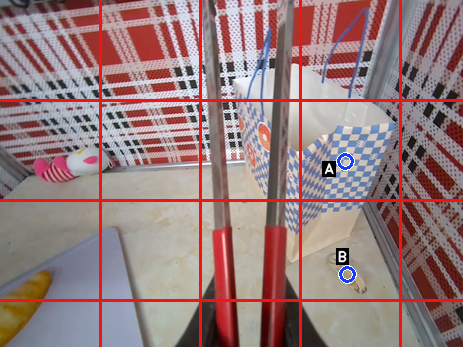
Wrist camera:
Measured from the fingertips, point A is 272 millimetres away.
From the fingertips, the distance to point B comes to 381 millimetres.
